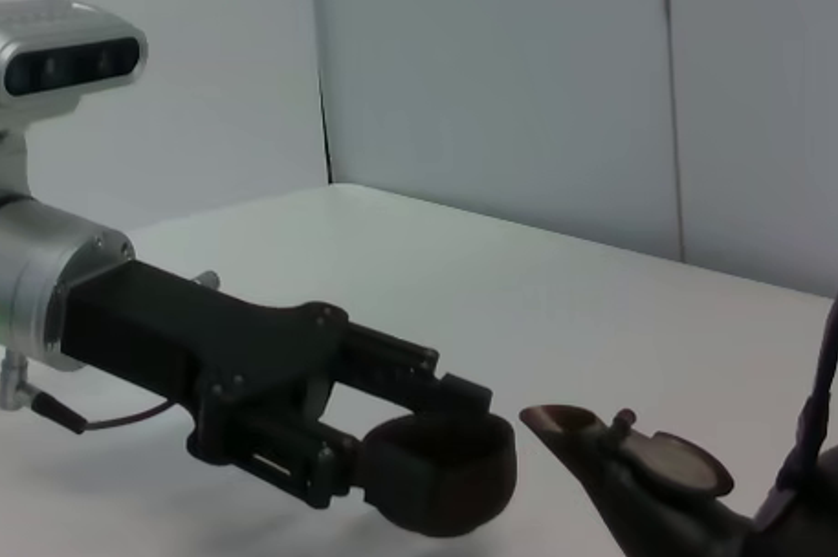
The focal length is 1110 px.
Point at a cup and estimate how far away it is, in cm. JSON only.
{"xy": [441, 475], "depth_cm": 33.1}
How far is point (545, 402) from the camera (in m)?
0.518
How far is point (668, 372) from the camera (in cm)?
54.0
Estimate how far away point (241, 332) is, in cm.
38.8
